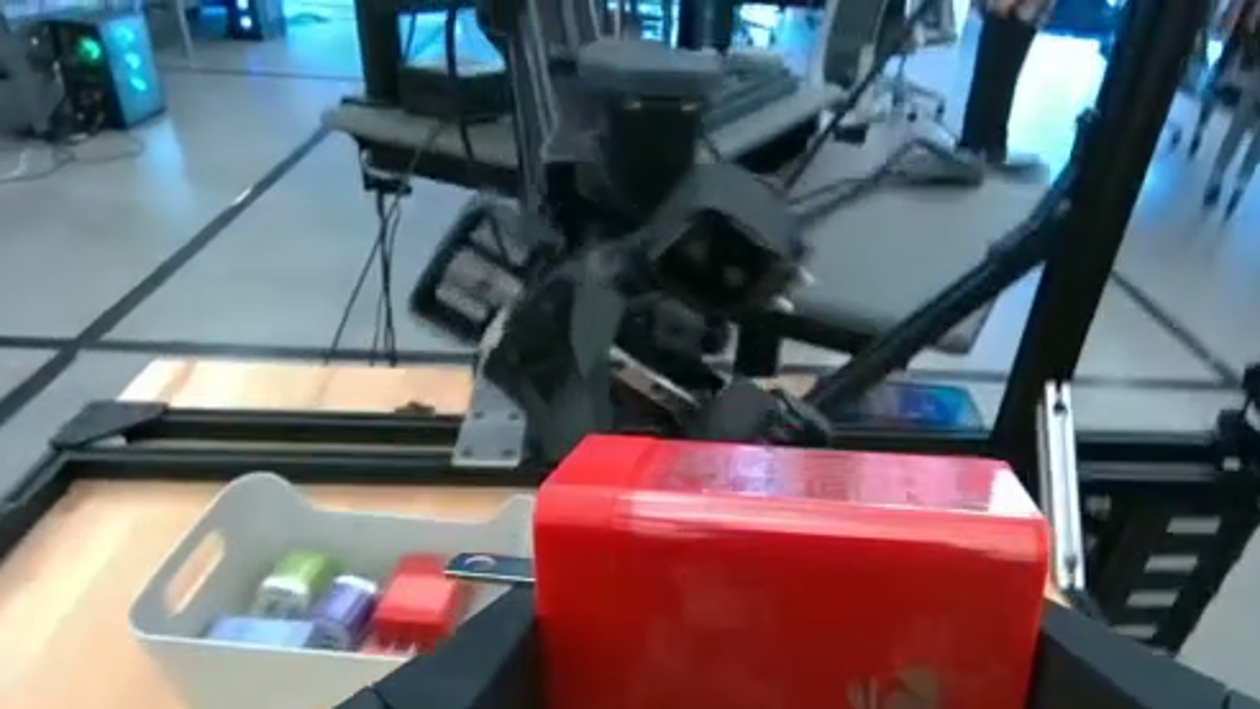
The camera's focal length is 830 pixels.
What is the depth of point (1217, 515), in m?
0.72
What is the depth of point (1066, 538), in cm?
61.4
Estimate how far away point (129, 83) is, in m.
4.05
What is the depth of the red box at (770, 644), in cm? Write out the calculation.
Real size ~ 5.4 cm
Edges: (542, 627), (1032, 665)
Size in pixels = sqrt((1032 - 542)**2 + (665 - 627)**2) = 491 px
Depth = focal length * real size / size in pixels = 830 * 5.4 / 491 = 9.1 cm
